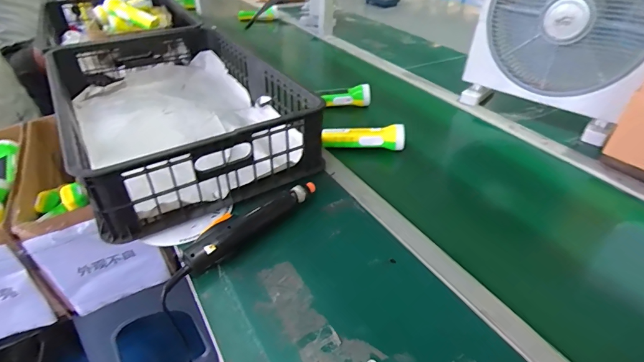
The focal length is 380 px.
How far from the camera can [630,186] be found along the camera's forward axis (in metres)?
0.72

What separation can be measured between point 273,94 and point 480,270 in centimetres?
93.9

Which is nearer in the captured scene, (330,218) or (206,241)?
(206,241)

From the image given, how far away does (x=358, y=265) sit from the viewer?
0.56m

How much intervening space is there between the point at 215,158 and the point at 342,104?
18.35 inches

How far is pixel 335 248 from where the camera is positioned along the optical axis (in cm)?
58.1

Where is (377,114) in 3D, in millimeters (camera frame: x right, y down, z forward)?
(141, -171, 968)

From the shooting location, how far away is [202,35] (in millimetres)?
1084

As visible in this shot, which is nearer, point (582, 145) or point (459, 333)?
point (459, 333)

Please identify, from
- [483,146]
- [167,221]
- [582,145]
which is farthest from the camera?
[483,146]

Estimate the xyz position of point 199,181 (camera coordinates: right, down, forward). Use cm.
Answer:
(-19.3, 0.1, 59.9)

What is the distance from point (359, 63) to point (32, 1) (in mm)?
1279

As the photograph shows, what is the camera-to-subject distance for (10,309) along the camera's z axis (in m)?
0.69

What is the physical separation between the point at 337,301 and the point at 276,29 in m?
1.53

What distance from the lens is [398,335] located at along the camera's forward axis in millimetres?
467

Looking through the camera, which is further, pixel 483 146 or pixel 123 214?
pixel 483 146

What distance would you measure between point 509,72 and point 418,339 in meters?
0.76

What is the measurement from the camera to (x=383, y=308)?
49.6 cm

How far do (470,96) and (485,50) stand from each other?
4.61 inches

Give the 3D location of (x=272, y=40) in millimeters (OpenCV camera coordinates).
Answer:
(-236, -672, 1808)

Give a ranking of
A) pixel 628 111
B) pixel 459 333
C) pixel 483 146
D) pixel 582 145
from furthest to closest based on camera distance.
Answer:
pixel 483 146 > pixel 582 145 > pixel 628 111 > pixel 459 333

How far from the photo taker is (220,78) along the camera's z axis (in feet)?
3.51

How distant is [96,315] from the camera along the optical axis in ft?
2.56
